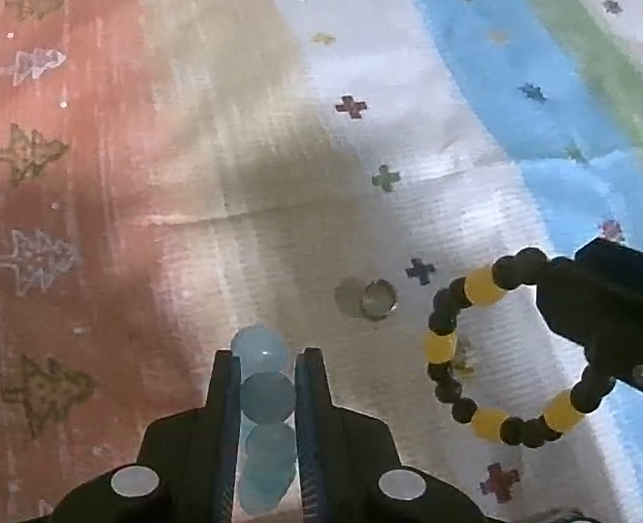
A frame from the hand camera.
Given the point at <35, 294> and the point at <140, 184>, return the one closer to the camera. Tell me briefly.

Should be the point at <35, 294>.

What distance separates the point at <35, 294> from the point at <5, 411>? Tell me briefly.

2.3 inches

Which lies at a shorter distance from the camera: the point at <5, 411> or the point at <573, 348>? Tell me briefly.

The point at <5, 411> is closer.

Can you tell if the point at <372, 75> is more than 20 inches away from the camera?

No

please estimate depth for the point at <401, 290>
Tell me briefly.

Approximately 11.6 inches.

Depth reading at the point at <112, 501>? Tell me briefly.

About 2.9 inches from the camera.

How far off is the point at <573, 348> from the point at <140, 184>? Tell me briefly.

9.5 inches

